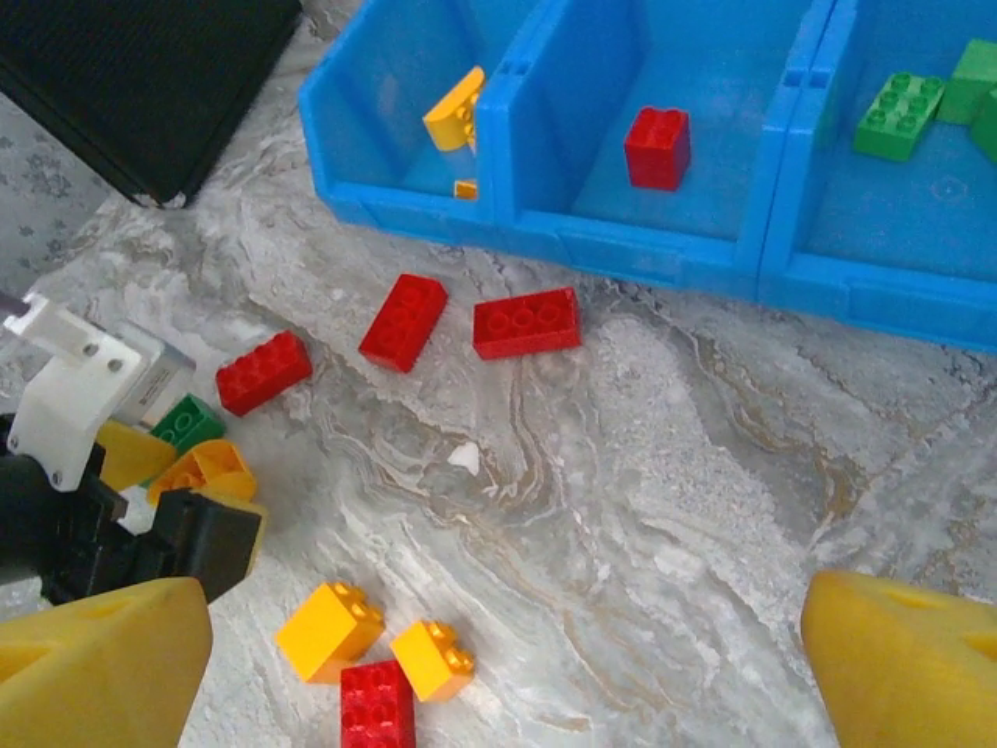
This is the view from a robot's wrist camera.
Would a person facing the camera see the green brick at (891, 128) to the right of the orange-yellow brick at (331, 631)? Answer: no
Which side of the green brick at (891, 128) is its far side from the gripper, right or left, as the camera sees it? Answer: right
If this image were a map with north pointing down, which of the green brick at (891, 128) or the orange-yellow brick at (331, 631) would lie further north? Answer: the orange-yellow brick
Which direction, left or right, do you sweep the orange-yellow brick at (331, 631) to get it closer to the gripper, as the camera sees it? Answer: right
